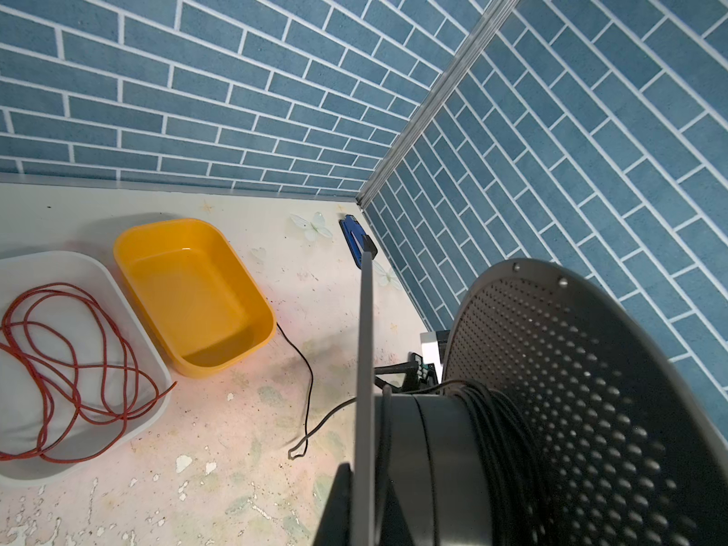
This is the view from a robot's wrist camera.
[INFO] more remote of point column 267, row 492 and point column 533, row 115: point column 533, row 115
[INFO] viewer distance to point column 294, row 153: 0.752m
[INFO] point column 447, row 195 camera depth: 0.838m
